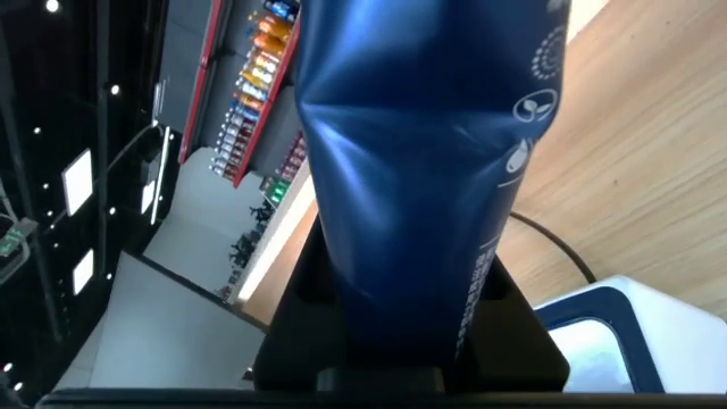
1. Tell me which of point [636, 275] and the scanner at [608, 330] is more distant from the lens.
Depth comparison of point [636, 275] and the scanner at [608, 330]: the farther is point [636, 275].
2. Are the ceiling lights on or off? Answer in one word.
On
3. The blue tube at [420, 169] is how far from the scanner at [608, 330]? No need to be exact.
The scanner at [608, 330] and the blue tube at [420, 169] sit about 0.16m from each other.
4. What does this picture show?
A dark gripper holds a glossy blue package over a light wood-grain surface, in a room with a shelf of bottles and a dark ceiling.
5. Estimate the distance from the camera to the blue tube at [420, 169]. No need to be exact.
The z-distance from the camera to the blue tube at [420, 169] is 0.05m.
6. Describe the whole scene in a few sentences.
A shiny blue package with small white symbols and print is held up close to the camera by a dark gripper. Behind it is a light wood-grain surface with a black cable and a white device with a dark blue edge. The view is tilted, and the background shows a shelf of colourful bottles, pale walls and a dark ceiling with bright lights.
